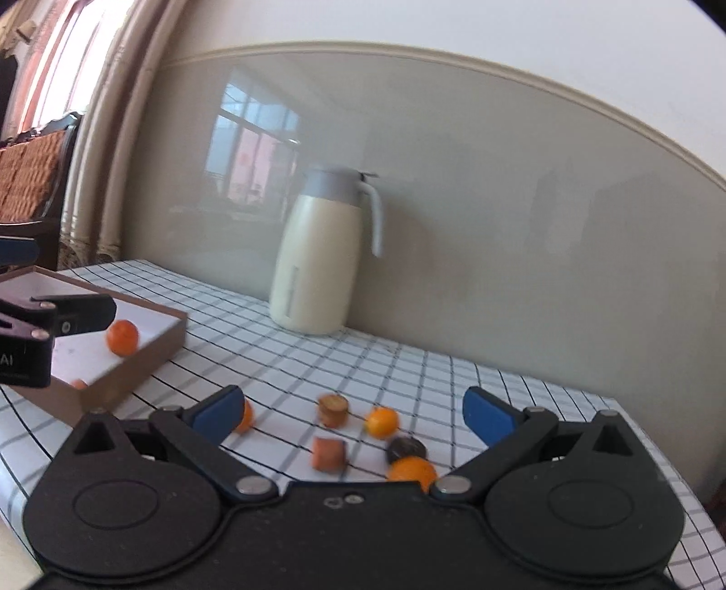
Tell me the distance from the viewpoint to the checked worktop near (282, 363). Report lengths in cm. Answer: Approximately 43.8 cm.
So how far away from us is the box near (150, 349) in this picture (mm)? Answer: The box near (150, 349) sits about 303 mm away.
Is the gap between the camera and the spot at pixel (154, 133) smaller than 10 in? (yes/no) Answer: No.
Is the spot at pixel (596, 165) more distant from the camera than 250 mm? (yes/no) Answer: Yes.
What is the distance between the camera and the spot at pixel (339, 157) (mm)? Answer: Depth: 601 mm.
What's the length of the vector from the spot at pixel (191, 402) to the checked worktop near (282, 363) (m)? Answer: My estimate is 0.153 m.
